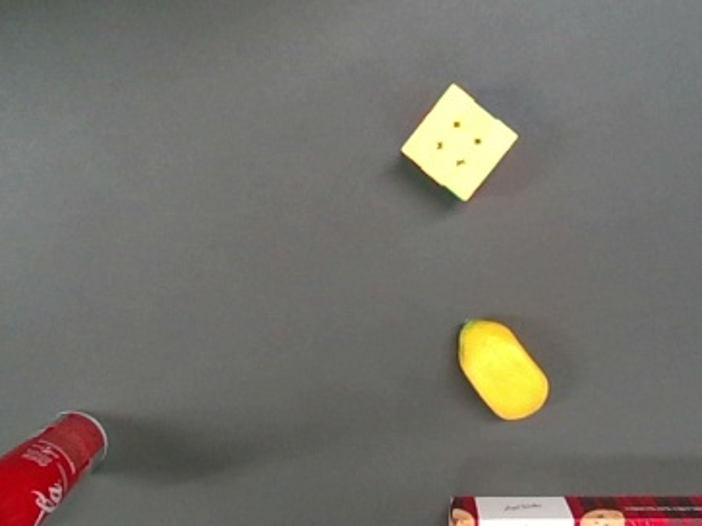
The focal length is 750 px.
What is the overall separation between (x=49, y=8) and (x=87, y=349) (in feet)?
0.839

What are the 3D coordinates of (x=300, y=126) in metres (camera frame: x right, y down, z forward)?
(-0.037, -0.101, 0.568)

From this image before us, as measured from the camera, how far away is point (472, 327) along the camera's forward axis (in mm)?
554

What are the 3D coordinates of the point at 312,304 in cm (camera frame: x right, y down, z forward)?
(-2.9, 3.3, 58.5)

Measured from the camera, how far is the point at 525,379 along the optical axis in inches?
21.09

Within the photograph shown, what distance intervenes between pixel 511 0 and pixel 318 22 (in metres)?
0.142

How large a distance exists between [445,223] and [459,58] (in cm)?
12.2

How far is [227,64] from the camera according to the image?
565mm

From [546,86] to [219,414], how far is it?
14.16 inches

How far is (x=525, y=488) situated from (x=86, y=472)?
0.349 m

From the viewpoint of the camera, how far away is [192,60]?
1.855 ft

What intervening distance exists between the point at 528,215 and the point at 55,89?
1.204 feet

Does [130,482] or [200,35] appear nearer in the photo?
[200,35]

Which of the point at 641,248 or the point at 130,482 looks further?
the point at 130,482

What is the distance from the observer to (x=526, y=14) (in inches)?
21.63

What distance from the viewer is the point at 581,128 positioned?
0.558 m

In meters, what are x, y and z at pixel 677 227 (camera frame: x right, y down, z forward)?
(0.253, -0.028, 0.563)

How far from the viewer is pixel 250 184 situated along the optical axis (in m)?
0.575

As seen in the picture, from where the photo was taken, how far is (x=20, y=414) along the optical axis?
608 millimetres

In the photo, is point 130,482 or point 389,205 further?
point 130,482

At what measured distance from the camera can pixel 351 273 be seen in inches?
22.84
